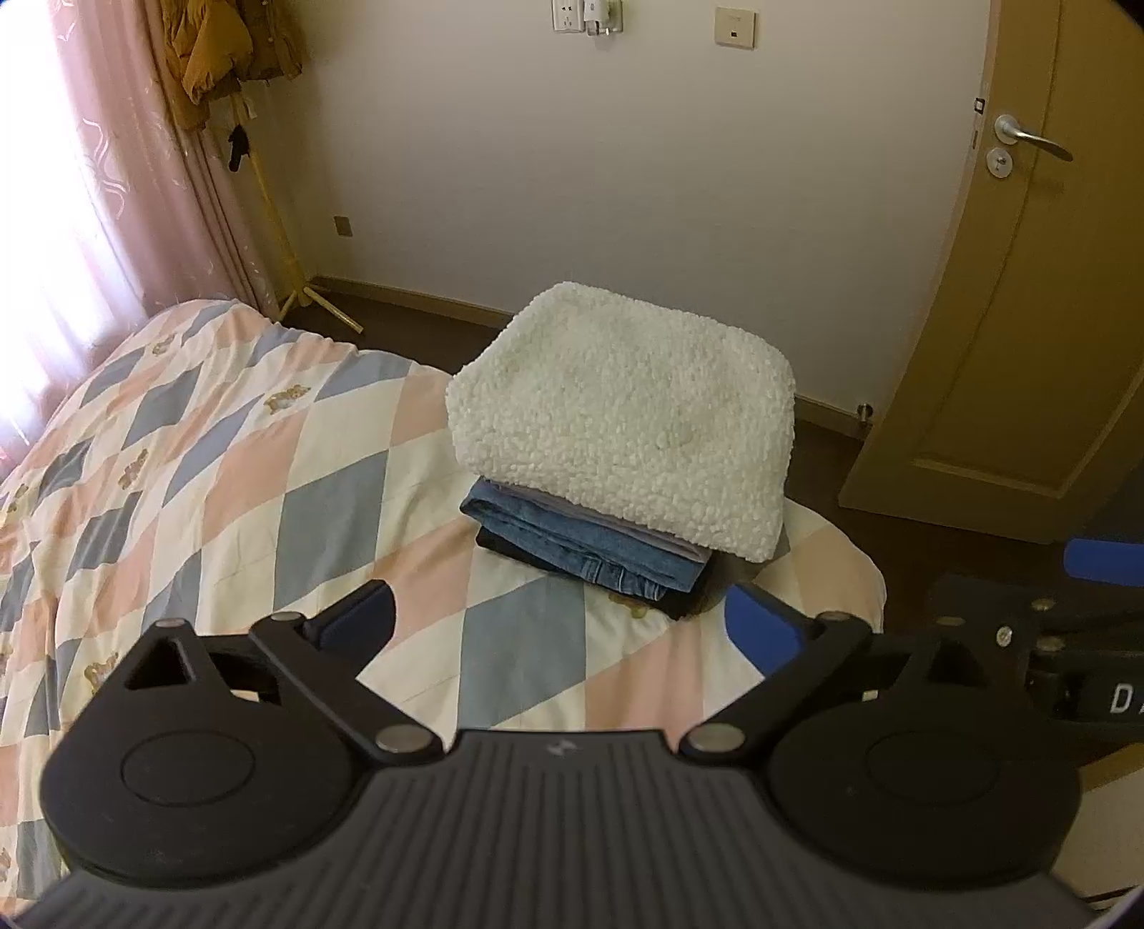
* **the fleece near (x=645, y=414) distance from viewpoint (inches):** 15.8
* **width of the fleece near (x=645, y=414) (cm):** 27.0
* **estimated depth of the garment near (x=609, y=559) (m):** 0.481
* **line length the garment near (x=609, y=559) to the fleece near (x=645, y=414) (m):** 0.150
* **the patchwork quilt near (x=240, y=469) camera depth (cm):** 58.4
